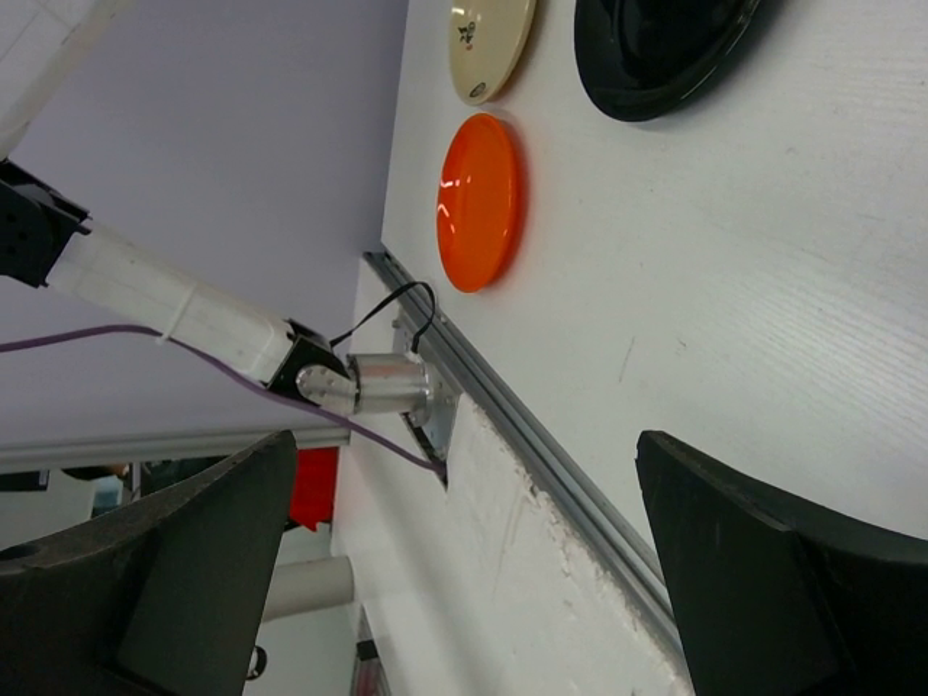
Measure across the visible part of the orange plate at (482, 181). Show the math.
True size ≈ 14.6 cm
Edges: (479, 115), (479, 289)
Size in the image = 289 − 115 = 174 px
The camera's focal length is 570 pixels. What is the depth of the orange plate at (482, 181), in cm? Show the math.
Depth = focal length × true size ÷ size in the image = 570 × 14.6 ÷ 174 = 47.8 cm
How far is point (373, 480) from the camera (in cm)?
84.2
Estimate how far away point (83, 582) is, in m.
0.067
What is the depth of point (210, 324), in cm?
48.1
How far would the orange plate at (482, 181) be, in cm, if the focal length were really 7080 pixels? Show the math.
Depth = focal length × true size ÷ size in the image = 7080 × 14.6 ÷ 174 = 594.1 cm
